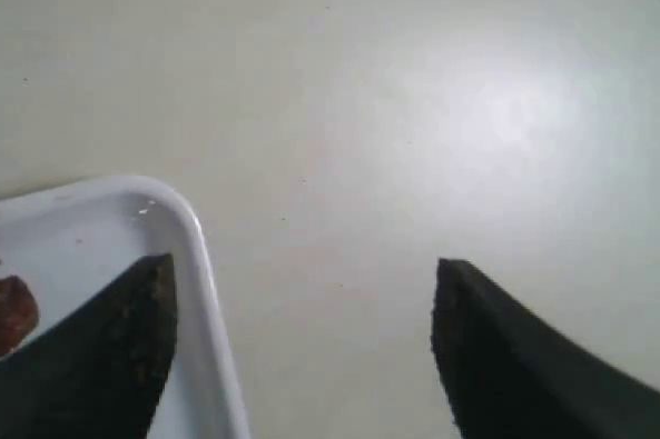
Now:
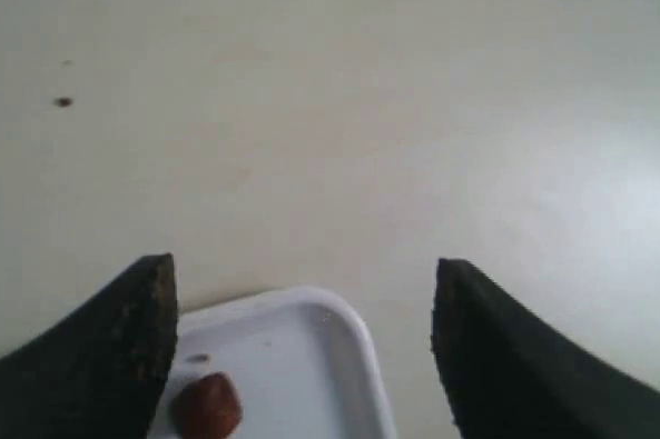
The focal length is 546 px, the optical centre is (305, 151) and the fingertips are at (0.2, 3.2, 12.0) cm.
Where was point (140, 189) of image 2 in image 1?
out of view
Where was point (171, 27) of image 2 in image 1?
out of view
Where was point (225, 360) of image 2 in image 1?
[20, 262]
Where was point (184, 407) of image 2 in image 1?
out of view
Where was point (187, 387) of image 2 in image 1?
out of view
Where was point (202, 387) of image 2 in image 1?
out of view
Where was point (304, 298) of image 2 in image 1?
[121, 188]
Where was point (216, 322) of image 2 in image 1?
[7, 220]
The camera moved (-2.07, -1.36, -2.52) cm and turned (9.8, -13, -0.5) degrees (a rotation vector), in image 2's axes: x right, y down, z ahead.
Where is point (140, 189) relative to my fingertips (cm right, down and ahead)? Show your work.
In image 1: out of view, so can't triangulate
Estimated depth ≈ 22.0 cm
Right of the camera = (x - centre x) × depth / focal length = (140 - 305) × 22.0 / 546 = -6.6 cm
Down from the camera = (y - centre y) × depth / focal length = (189 - 151) × 22.0 / 546 = 1.5 cm
Offset = (right, down, depth) - fingertips = (-6.6, 1.5, 22.0) - (0.2, 3.2, 12.0) = (-6.8, -1.7, 10.0) cm
Between the fingers? no
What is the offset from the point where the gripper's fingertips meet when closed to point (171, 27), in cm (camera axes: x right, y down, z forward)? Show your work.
In image 1: out of view, so can't triangulate
Estimated depth ≈ 24.0 cm
Right of the camera = (x - centre x) × depth / focal length = (171 - 305) × 24.0 / 546 = -5.9 cm
Down from the camera = (y - centre y) × depth / focal length = (27 - 151) × 24.0 / 546 = -5.5 cm
Offset = (right, down, depth) - fingertips = (-5.9, -5.5, 24.0) - (0.2, 3.2, 12.0) = (-6.1, -8.7, 12.0) cm
Between the fingers? no
